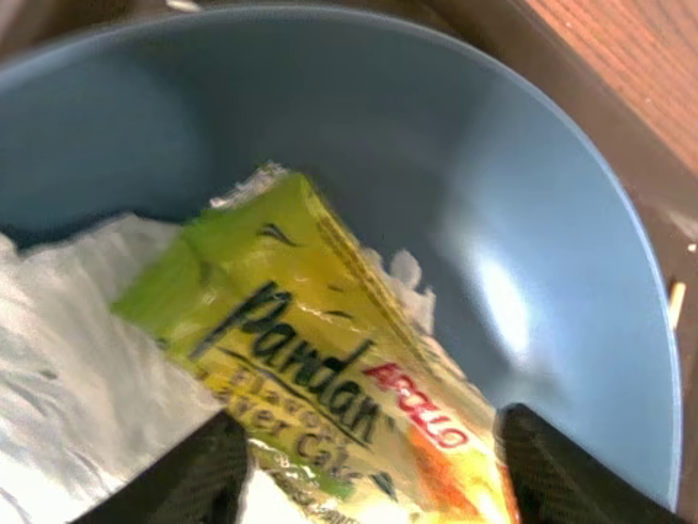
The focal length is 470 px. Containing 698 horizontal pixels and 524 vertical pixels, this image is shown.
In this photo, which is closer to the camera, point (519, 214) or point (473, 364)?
point (519, 214)

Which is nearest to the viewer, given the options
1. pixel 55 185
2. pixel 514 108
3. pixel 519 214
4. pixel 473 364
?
pixel 55 185

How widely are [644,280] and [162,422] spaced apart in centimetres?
12.7

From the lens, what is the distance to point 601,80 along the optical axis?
189mm

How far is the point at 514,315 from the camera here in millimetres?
148

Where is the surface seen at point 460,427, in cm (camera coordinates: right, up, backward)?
(2.5, -3.7, -10.3)

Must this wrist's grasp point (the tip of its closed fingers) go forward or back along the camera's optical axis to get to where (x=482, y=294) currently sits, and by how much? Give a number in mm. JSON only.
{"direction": "forward", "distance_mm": 50}

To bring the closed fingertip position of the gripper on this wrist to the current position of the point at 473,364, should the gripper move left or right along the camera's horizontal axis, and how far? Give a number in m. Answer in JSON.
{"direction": "right", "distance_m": 0.037}

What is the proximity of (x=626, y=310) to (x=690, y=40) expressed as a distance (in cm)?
16.8

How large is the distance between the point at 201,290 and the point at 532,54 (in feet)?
0.466

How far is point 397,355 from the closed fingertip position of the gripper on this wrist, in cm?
1.8

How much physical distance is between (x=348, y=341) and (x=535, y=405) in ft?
0.287

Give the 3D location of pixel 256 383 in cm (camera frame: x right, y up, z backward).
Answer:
(-1.8, -2.4, -9.4)

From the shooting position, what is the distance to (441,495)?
104 mm

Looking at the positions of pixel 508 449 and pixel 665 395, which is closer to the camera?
pixel 508 449

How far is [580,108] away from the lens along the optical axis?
0.176 metres

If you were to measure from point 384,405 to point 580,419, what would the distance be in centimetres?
8.2

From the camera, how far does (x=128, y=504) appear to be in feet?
0.198

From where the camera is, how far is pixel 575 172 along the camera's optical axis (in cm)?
11.7

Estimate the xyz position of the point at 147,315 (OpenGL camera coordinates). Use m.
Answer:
(-0.038, -0.010, -0.090)

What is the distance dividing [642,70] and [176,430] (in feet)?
0.754

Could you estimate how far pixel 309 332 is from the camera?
0.317 feet

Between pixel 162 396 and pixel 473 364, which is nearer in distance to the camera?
pixel 162 396

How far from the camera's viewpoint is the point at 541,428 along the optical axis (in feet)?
0.261

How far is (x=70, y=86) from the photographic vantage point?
7.1 cm

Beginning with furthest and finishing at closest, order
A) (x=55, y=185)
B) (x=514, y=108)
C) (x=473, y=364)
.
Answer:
(x=473, y=364)
(x=514, y=108)
(x=55, y=185)

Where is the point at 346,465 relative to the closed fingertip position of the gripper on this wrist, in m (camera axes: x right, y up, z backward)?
(-0.004, -0.009, -0.004)
